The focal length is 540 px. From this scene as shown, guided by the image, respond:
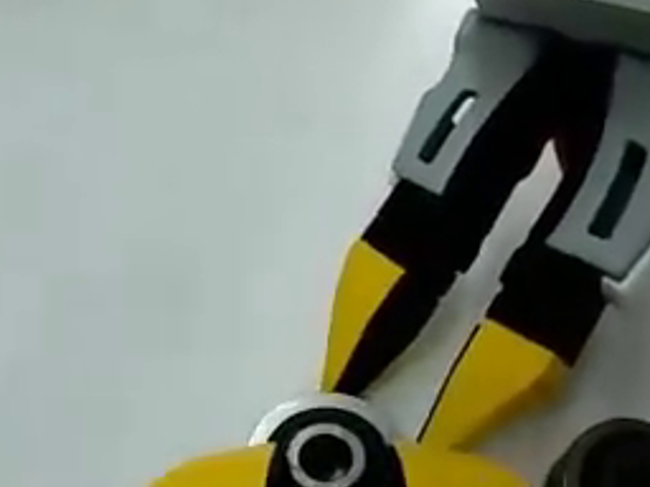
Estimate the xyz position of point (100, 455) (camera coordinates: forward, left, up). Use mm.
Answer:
(143, 67, -64)

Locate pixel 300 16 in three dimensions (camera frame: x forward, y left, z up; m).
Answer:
(0.366, 0.019, 0.164)

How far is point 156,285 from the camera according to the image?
190 mm

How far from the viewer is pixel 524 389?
0.399 feet

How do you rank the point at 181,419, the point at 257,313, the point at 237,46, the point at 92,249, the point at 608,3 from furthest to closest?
the point at 237,46 > the point at 92,249 > the point at 257,313 > the point at 181,419 > the point at 608,3

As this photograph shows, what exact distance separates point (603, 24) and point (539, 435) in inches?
4.66

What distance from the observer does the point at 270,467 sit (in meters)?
0.10

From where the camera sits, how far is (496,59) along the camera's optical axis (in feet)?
0.48

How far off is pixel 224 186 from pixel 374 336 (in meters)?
0.11

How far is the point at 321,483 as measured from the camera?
12.1 centimetres

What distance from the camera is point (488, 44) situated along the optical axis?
0.487 feet

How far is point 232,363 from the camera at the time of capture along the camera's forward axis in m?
0.17

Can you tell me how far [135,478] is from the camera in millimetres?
138

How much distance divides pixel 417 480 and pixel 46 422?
12.0cm

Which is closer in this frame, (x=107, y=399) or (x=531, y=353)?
(x=531, y=353)

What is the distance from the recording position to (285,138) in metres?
0.25

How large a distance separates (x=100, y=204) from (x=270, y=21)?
20.6 centimetres

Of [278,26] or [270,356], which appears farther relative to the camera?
[278,26]

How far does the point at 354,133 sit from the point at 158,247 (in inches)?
4.32

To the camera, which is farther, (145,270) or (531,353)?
(145,270)

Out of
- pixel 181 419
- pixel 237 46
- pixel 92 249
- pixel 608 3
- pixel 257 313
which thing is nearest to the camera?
pixel 608 3

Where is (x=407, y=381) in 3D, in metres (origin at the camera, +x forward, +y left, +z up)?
(0.162, -0.025, -0.043)

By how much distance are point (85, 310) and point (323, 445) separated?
0.10 metres
